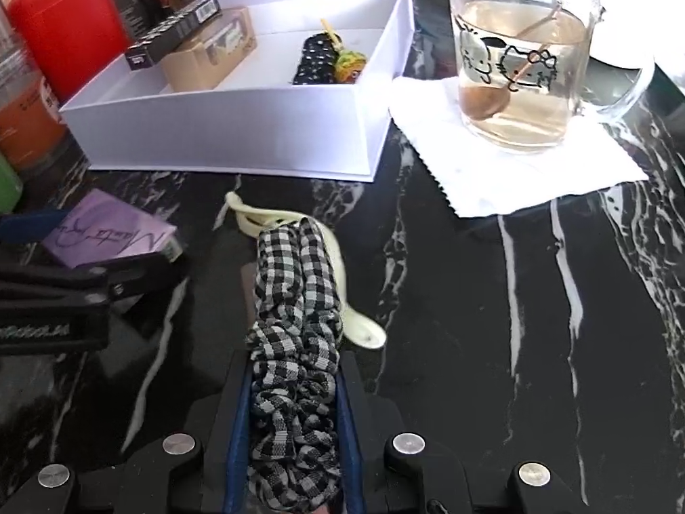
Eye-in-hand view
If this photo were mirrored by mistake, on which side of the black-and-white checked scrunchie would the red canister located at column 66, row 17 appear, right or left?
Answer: Right
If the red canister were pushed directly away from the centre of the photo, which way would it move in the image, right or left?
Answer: Left
